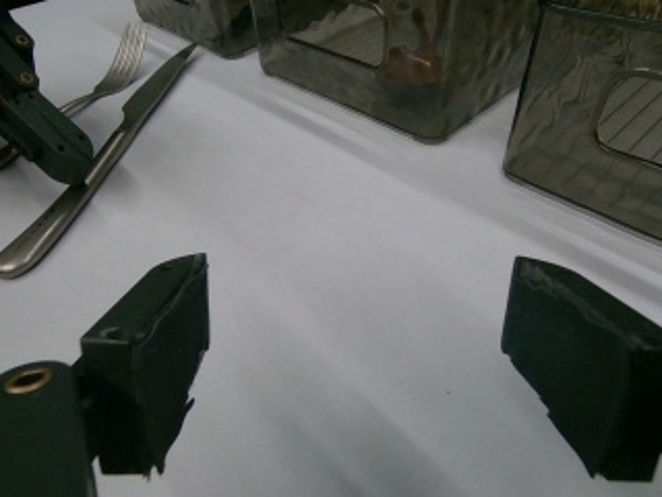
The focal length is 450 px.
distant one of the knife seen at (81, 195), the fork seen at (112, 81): the fork
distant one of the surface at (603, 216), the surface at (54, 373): the surface at (603, 216)
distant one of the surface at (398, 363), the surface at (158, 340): the surface at (398, 363)
